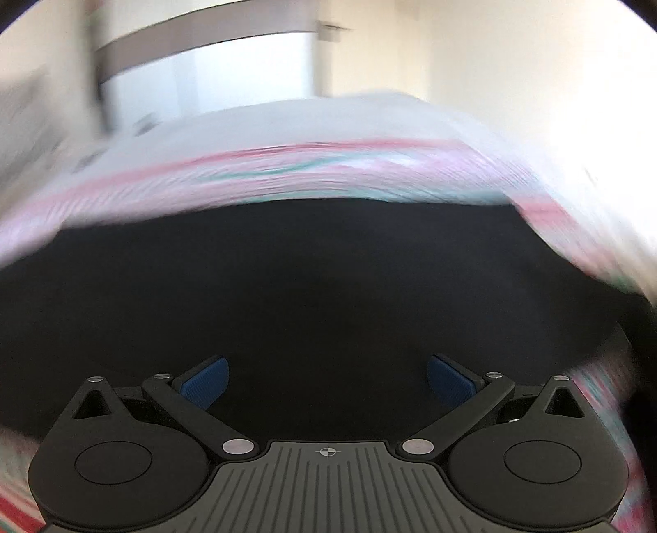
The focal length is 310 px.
[request] depth of the pants near (311, 279)
Give it in centimeters. No need to be exact. Say it as you would aloud.
[reply] Twenty-two centimetres
[request] Which is closer to where the photo was taken from, the point at (115, 308) or the point at (81, 258)?
[reply] The point at (115, 308)
[request] Estimate depth: the point at (384, 136). Give it in centimeters. No need to be exact. Say it as you would aloud.
[reply] Fifty centimetres
[request] Which has the larger depth value, the point at (518, 359) or the point at (78, 338)?
[reply] The point at (78, 338)
